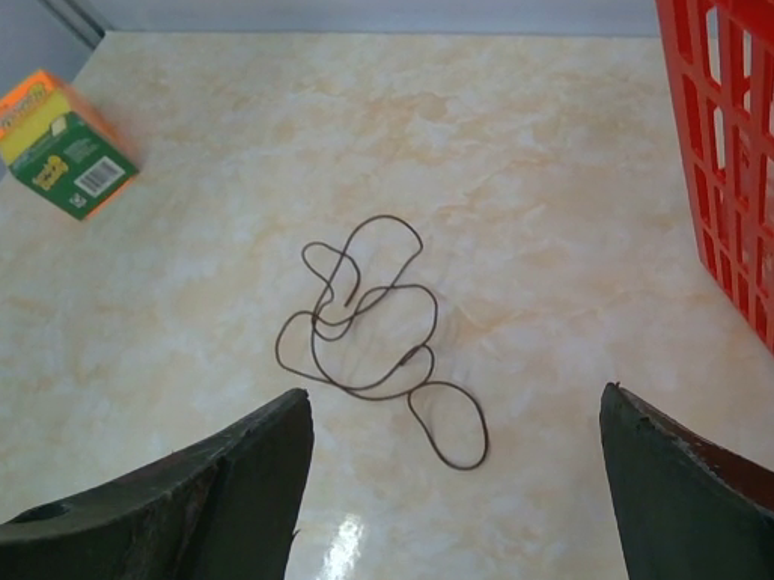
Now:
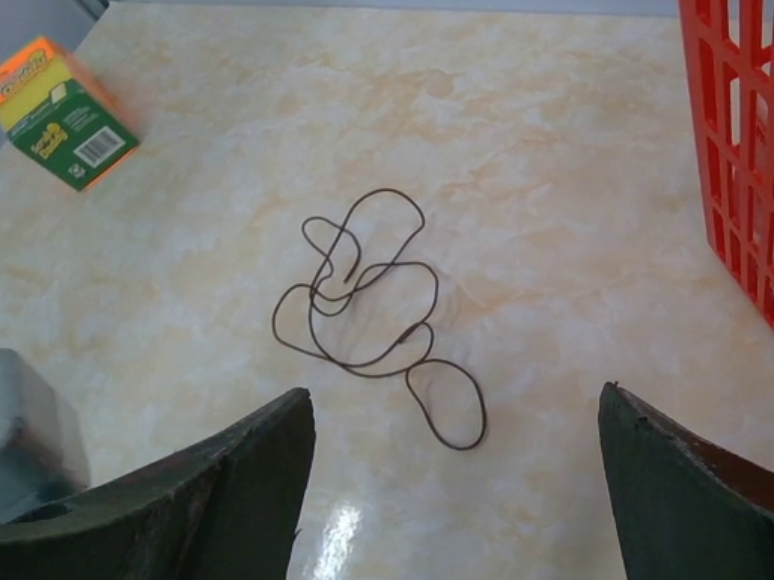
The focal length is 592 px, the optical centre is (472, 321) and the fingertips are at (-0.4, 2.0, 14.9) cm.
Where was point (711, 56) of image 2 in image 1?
[695, 91]
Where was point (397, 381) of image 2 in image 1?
[400, 404]
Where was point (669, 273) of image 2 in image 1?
[663, 290]
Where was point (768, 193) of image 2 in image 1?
[755, 219]
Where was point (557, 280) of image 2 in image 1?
[554, 300]
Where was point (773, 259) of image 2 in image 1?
[762, 280]
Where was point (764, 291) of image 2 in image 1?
[755, 308]
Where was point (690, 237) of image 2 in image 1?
[682, 254]
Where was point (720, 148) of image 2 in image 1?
[707, 174]
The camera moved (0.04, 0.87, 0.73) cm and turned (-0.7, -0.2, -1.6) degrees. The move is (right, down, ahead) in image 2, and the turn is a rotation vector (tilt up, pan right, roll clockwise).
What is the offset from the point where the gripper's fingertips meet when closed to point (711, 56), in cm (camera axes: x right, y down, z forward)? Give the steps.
Same point in image 1: (695, 91)
Lens distortion: small
Corrected for the turn = (695, 91) rotated by (0.7, 0.2, 1.6) degrees = (705, 89)
Shift in y = 89 - 56 = 33 px
Pixels from centre = 89 - 321 = -232 px
Depth = (focal length × move down - pixels from centre × move ahead) / shift = (592 × 0.87 - (-232) × 0.73) / 33 = (515.04 - (-169.36)) / 33 = 684.4 / 33 = 20.7 cm
Right of the camera ≈ 8.5 cm
Down from the camera ≈ -9.4 cm
Offset = (right, down, depth) - fingertips = (8.5, -9.4, 20.7) - (-0.4, 2.0, 14.9) = (8.9, -11.4, 5.8) cm
Between the fingers? no
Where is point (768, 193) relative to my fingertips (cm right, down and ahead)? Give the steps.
Same point in image 1: (755, 219)
Lens distortion: small
Corrected for the turn = (755, 219) rotated by (0.7, 0.2, 1.6) degrees = (761, 219)
Shift in y = 219 - 193 = 26 px
Pixels from centre = 219 - 321 = -102 px
Depth = (focal length × move down - pixels from centre × move ahead) / shift = (592 × 0.87 - (-102) × 0.73) / 26 = (515.04 - (-74.46)) / 26 = 589.5 / 26 = 22.7 cm
Right of the camera ≈ 11.5 cm
Down from the camera ≈ -4.9 cm
Offset = (right, down, depth) - fingertips = (11.5, -4.9, 22.7) - (-0.4, 2.0, 14.9) = (11.9, -6.9, 7.8) cm
Between the fingers? no
